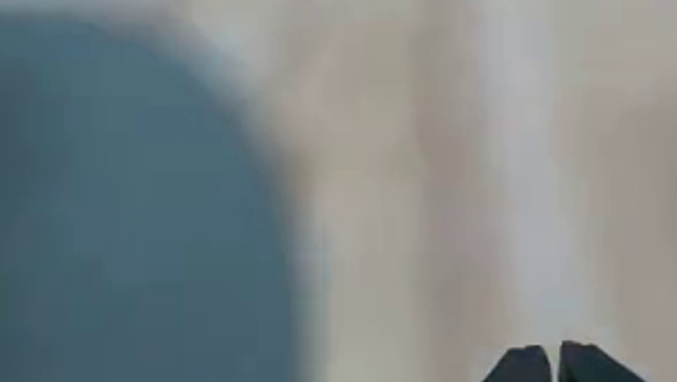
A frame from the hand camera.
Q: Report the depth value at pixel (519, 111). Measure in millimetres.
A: 219
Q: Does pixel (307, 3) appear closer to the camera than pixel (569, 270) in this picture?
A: No
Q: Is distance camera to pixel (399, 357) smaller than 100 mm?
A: No
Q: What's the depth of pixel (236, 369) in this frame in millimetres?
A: 217
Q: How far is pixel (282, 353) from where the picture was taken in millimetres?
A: 214
